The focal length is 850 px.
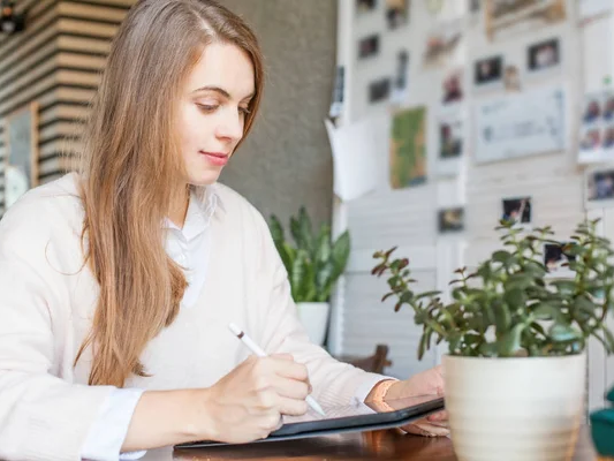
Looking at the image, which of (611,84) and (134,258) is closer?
(134,258)

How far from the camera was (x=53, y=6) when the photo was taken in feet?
19.9

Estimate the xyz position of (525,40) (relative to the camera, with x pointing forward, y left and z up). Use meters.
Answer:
(2.65, -0.68, 0.59)

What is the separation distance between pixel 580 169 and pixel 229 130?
1.41 meters

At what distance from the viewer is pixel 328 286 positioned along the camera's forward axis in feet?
10.6

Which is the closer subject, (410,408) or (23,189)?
(410,408)

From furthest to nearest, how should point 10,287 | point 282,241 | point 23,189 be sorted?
point 23,189
point 282,241
point 10,287

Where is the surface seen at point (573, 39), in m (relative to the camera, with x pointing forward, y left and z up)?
(2.50, -0.78, 0.56)

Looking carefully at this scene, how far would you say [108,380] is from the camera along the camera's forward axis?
1333 millimetres

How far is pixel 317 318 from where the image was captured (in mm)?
3141

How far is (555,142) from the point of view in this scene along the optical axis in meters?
2.54

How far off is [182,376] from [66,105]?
4803mm

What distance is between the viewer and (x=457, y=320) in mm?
886

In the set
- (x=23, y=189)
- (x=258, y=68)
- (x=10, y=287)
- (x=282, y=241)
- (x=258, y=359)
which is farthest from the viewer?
(x=23, y=189)

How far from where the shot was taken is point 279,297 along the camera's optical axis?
1725 millimetres

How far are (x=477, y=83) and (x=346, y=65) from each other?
29.3 inches

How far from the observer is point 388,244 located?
10.4 ft

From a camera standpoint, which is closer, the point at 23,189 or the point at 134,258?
the point at 134,258

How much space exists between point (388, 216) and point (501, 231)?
1.98ft

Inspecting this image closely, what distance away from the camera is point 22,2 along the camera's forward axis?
686cm

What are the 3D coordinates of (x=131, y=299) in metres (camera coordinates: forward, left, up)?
(1.33, 0.27, -0.11)

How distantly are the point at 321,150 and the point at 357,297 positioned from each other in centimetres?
69

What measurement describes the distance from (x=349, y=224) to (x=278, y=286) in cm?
163
